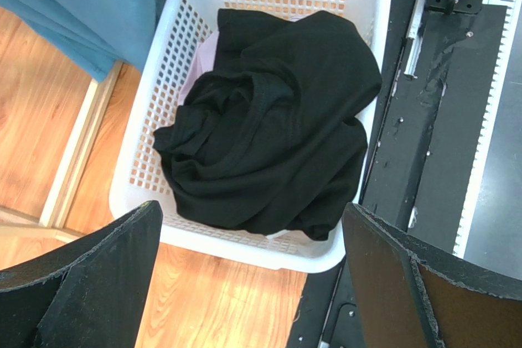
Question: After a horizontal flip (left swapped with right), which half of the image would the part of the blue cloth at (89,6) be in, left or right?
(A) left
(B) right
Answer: B

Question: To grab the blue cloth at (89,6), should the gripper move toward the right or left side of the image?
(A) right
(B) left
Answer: B

